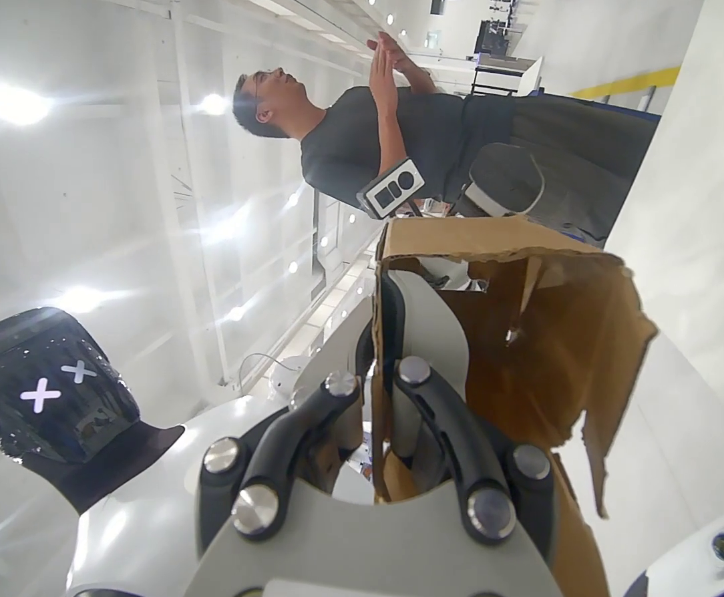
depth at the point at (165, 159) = 3.5 m
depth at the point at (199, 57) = 3.5 m
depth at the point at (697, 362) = 0.3 m
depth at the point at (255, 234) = 4.8 m
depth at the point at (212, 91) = 3.7 m
